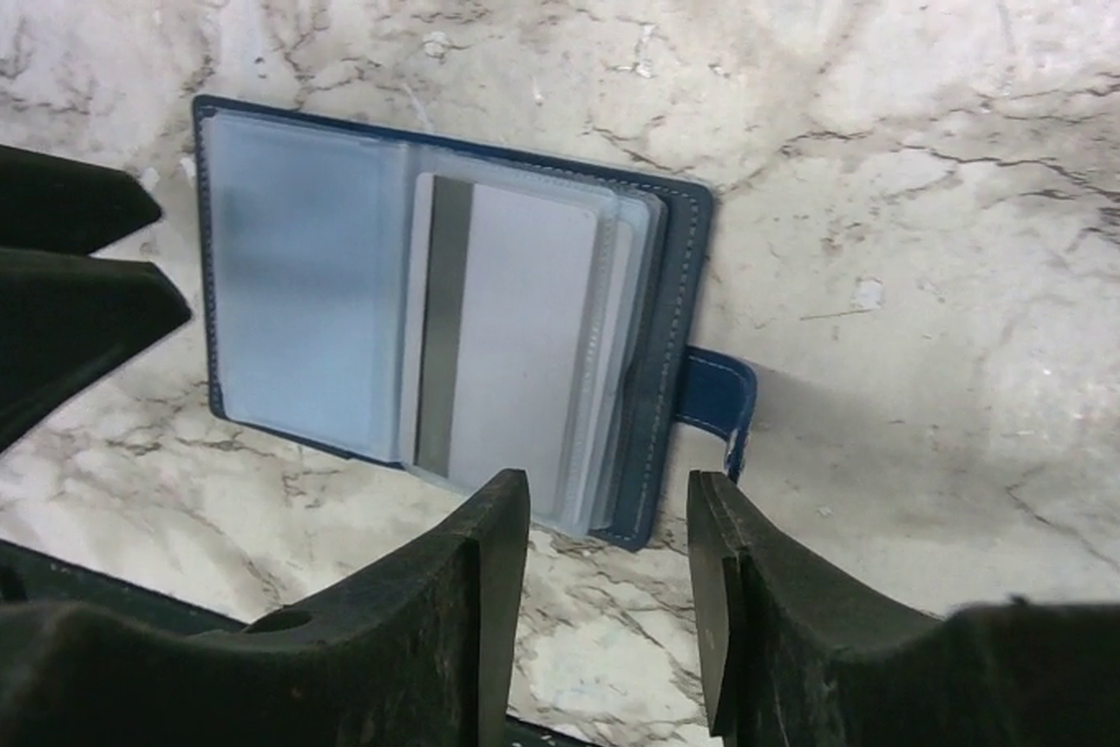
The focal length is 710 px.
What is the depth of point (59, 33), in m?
0.228
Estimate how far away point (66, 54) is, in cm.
22.9
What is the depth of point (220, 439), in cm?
25.8
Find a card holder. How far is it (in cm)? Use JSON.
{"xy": [451, 279], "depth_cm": 19.1}
